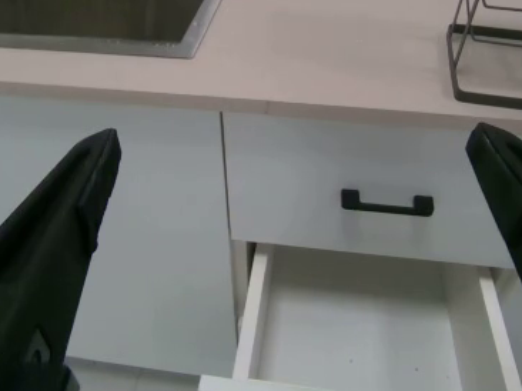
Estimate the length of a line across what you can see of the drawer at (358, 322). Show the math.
True size ≈ 31.7 cm
Edges: (243, 322), (502, 322)
Size in pixels = 502 − 243 = 259 px
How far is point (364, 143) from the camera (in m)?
0.47
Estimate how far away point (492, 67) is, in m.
0.48
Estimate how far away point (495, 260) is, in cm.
57.2
